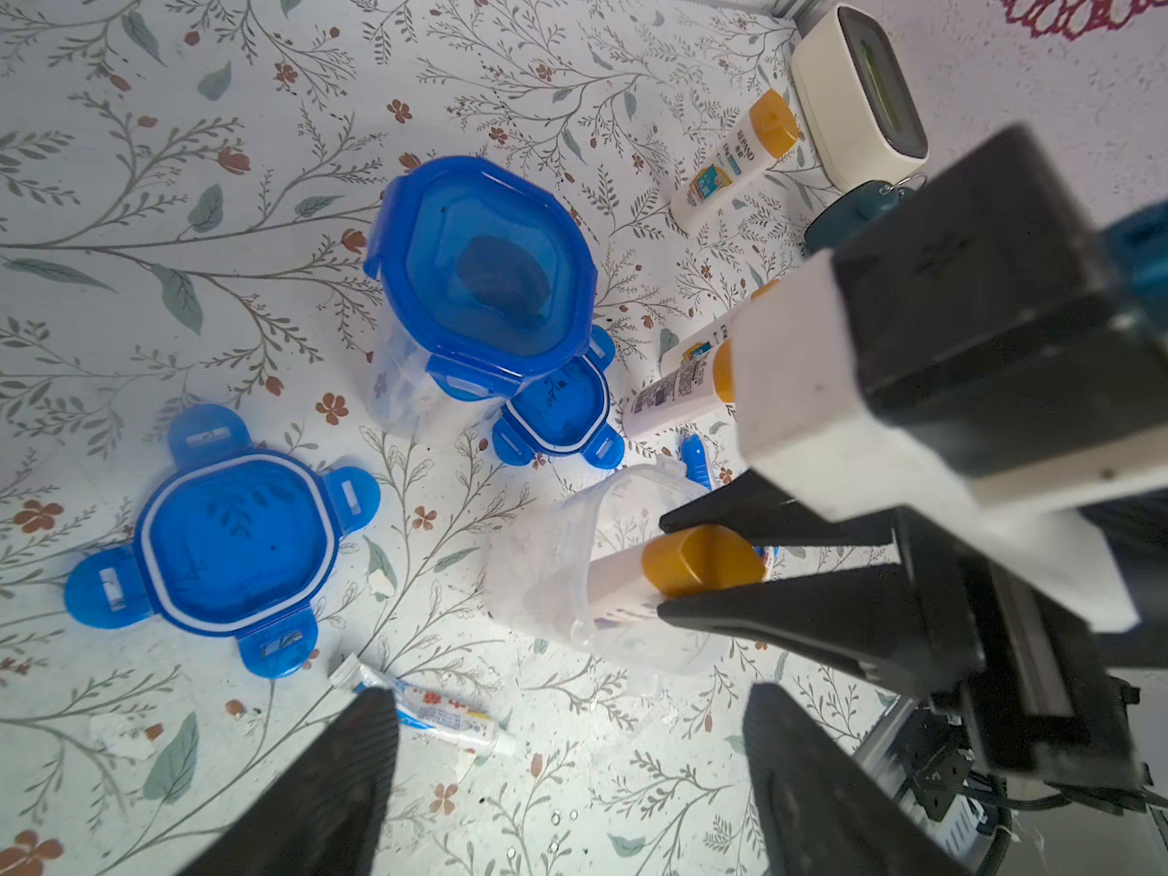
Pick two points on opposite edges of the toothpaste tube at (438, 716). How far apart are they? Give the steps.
True size ≈ 10.6 cm
Edge pixels: (334, 670), (514, 751)
Apparent size = √((514 − 334)² + (751 − 670)²) = 197 px
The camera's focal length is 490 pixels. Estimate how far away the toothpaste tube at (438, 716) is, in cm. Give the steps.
Distance = focal length × true size / apparent size = 490 × 10.6 / 197 = 26.4 cm
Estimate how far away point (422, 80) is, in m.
0.358
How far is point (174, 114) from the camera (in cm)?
27.7
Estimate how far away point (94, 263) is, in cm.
24.4
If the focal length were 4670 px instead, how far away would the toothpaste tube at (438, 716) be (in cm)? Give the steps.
Distance = focal length × true size / apparent size = 4670 × 10.6 / 197 = 251.3 cm
